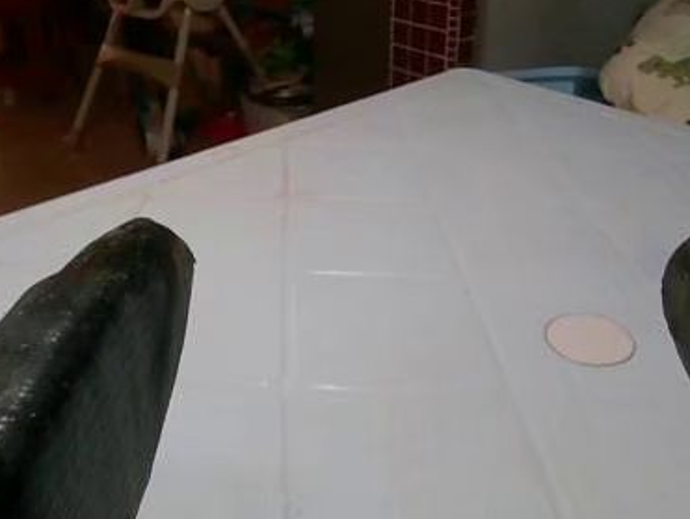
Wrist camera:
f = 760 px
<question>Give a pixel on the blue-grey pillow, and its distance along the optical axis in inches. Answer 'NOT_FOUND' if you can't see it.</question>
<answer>NOT_FOUND</answer>
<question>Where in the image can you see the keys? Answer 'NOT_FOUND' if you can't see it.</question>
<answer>NOT_FOUND</answer>
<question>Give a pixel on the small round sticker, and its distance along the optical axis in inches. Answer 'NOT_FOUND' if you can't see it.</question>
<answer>590,341, 16.5 inches</answer>
